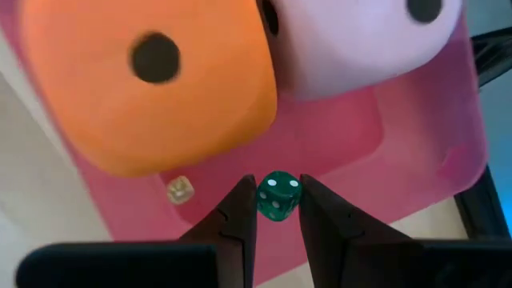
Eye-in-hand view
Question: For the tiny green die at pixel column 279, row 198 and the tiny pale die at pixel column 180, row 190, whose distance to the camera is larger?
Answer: the tiny pale die

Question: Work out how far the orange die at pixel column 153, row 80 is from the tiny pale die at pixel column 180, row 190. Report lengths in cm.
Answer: 9.3 cm

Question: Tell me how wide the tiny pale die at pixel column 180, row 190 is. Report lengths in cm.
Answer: 1.6 cm

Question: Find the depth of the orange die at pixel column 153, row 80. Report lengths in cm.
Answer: 8.2 cm

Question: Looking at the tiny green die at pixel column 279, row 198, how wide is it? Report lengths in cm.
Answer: 1.5 cm

